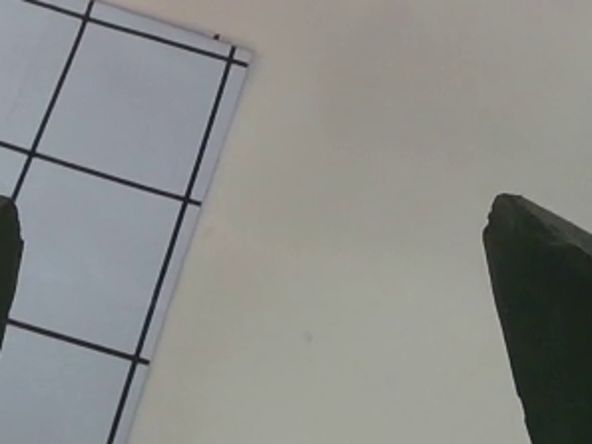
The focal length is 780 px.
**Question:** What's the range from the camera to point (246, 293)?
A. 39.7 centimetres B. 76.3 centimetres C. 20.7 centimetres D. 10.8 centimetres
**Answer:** A. 39.7 centimetres

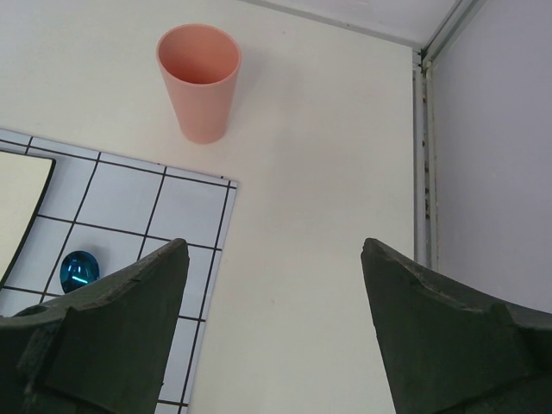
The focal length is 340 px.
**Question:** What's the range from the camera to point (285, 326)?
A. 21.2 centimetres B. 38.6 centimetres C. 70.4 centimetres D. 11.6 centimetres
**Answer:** B. 38.6 centimetres

